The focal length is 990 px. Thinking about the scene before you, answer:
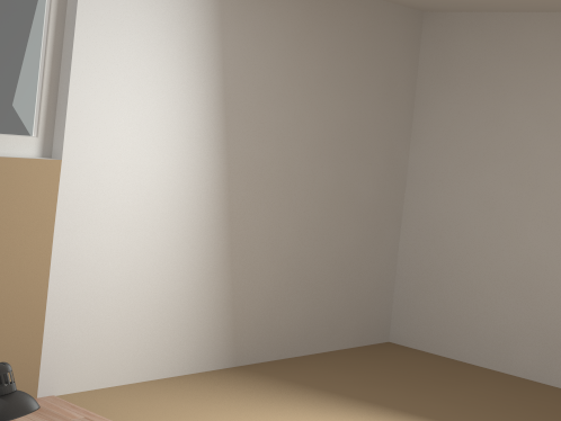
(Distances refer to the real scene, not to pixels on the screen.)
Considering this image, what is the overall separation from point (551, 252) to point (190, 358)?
8.71ft

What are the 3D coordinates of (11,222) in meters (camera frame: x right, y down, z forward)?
(-1.40, 0.06, 5.21)

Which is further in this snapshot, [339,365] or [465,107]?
[465,107]

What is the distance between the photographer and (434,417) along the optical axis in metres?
5.94

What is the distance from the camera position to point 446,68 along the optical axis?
760cm

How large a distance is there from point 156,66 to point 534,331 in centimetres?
334

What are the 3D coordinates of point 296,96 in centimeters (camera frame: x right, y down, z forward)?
(11, -78, 674)

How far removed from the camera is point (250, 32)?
6323 mm

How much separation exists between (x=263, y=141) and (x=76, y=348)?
6.04 ft

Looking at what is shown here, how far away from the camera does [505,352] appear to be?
7279 mm

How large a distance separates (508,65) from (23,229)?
150 inches

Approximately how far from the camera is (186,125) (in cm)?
602

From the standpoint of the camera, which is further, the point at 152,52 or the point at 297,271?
the point at 297,271

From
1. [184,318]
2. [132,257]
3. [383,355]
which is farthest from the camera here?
[383,355]

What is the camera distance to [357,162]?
289 inches

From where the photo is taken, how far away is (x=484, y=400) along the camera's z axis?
646 cm

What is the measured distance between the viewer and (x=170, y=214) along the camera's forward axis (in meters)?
6.03

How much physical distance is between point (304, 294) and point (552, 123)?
2.14 m

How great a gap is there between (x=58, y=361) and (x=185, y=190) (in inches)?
49.9

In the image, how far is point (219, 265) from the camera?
640 centimetres

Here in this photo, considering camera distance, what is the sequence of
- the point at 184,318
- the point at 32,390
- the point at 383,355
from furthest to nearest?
1. the point at 383,355
2. the point at 184,318
3. the point at 32,390

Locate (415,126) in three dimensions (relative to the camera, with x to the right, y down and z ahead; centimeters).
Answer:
(106, -67, 779)

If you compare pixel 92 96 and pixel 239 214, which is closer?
pixel 92 96
